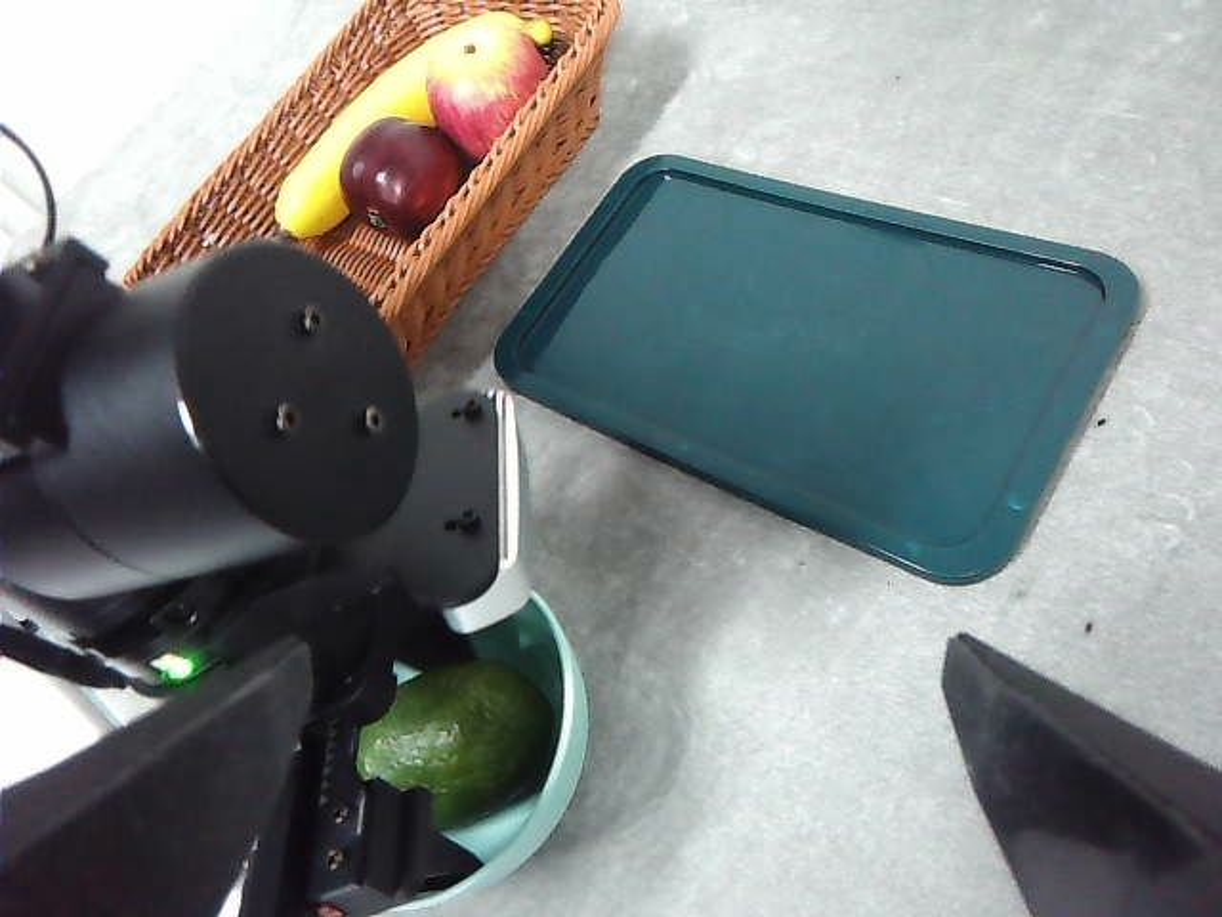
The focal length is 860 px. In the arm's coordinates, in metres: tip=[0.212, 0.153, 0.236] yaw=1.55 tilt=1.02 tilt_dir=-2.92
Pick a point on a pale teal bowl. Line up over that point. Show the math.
Pale teal bowl: at (571, 711)
Where the gripper would land: (846, 887)
Error right in the image ≈ -0.072 m
Error up in the image ≈ 0.045 m
Image right, in the arm's axes = (cos(yaw), sin(yaw)) = (cos(1.55), sin(1.55)) = (0.021, 1.000)
Image up, in the arm's axes = (-sin(yaw), cos(yaw)) = (-1.000, 0.021)
Move = error right * image right + error up * image up = -0.072 * (0.021, 1.000) + 0.045 * (-1.000, 0.021) = (-0.047, -0.071) m
Target = tip + move = (0.212, 0.153) + (-0.047, -0.071) = (0.165, 0.082) m
Length of the move = sqrt((-0.047)^2 + (-0.071)^2) = 0.085 m
Lined up before moving (within 0.02 m)? 0.085 >= 0.02, so no
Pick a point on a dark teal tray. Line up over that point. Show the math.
Dark teal tray: at (823, 362)
Where the gripper would land: (846, 887)
Error right in the image ≈ 0.021 m, after correcting for the viewing angle (in raw pixels, the point is left of the landing spot)
Error up in the image ≈ 0.209 m
Image right, in the arm's axes = (cos(yaw), sin(yaw)) = (cos(1.55), sin(1.55)) = (0.021, 1.000)
Image up, in the arm's axes = (-sin(yaw), cos(yaw)) = (-1.000, 0.021)
Move = error right * image right + error up * image up = 0.021 * (0.021, 1.000) + 0.209 * (-1.000, 0.021) = (-0.209, 0.025) m
Target = tip + move = (0.212, 0.153) + (-0.209, 0.025) = (0.003, 0.178) m
Length of the move = sqrt((-0.209)^2 + 0.025^2) = 0.210 m
Lined up before moving (within 0.02 m)? 0.210 >= 0.02, so no
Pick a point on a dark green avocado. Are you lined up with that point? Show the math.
Dark green avocado: at (455, 742)
Where the gripper would land: (846, 887)
Error right in the image ≈ -0.118 m
Error up in the image ≈ 0.041 m
Image right, in the arm's axes = (cos(yaw), sin(yaw)) = (cos(1.55), sin(1.55)) = (0.021, 1.000)
Image up, in the arm's axes = (-sin(yaw), cos(yaw)) = (-1.000, 0.021)
Move = error right * image right + error up * image up = -0.118 * (0.021, 1.000) + 0.041 * (-1.000, 0.021) = (-0.043, -0.117) m
Target = tip + move = (0.212, 0.153) + (-0.043, -0.117) = (0.169, 0.036) m
Length of the move = sqrt((-0.043)^2 + (-0.117)^2) = 0.125 m
Lined up (within 0.02 m)? 0.125 >= 0.02, so no
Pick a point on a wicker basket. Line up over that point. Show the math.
Wicker basket: at (478, 211)
Where the gripper would land: (846, 887)
Error right in the image ≈ -0.138 m
Error up in the image ≈ 0.316 m
Image right, in the arm's axes = (cos(yaw), sin(yaw)) = (cos(1.55), sin(1.55)) = (0.021, 1.000)
Image up, in the arm's axes = (-sin(yaw), cos(yaw)) = (-1.000, 0.021)
Move = error right * image right + error up * image up = -0.138 * (0.021, 1.000) + 0.316 * (-1.000, 0.021) = (-0.319, -0.131) m
Target = tip + move = (0.212, 0.153) + (-0.319, -0.131) = (-0.107, 0.022) m
Length of the move = sqrt((-0.319)^2 + (-0.131)^2) = 0.345 m
Lined up before moving (within 0.02 m)? 0.345 >= 0.02, so no
